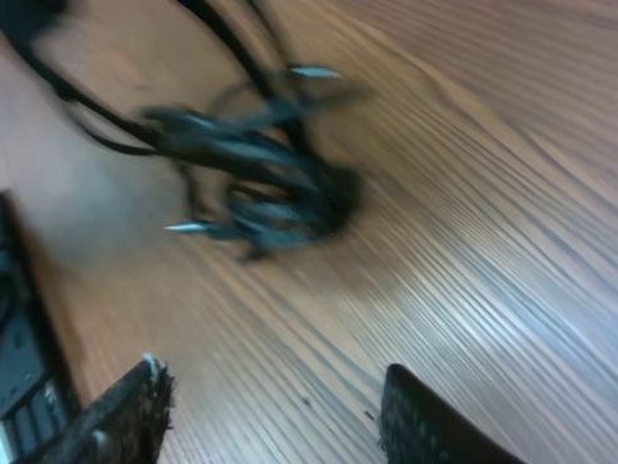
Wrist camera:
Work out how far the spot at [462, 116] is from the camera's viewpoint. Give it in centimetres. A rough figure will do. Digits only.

27

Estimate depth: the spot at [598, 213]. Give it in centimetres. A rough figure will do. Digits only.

23

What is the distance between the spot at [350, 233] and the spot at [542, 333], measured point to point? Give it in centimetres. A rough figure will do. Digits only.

12

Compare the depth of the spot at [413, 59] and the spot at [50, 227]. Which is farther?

spot at [50, 227]

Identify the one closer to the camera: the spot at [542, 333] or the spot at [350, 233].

spot at [542, 333]

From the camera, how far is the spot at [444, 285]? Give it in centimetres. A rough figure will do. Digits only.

25

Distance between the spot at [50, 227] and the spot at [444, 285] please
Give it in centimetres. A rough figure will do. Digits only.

38

